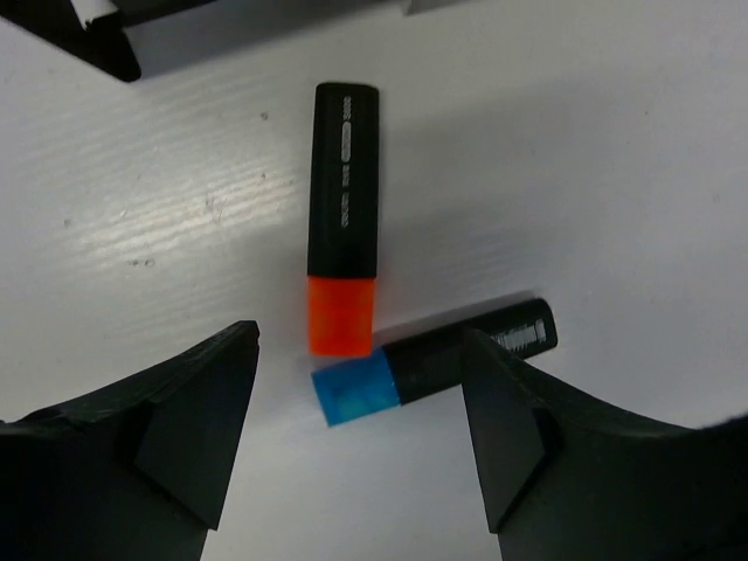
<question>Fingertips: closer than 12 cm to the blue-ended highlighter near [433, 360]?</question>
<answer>Yes.</answer>
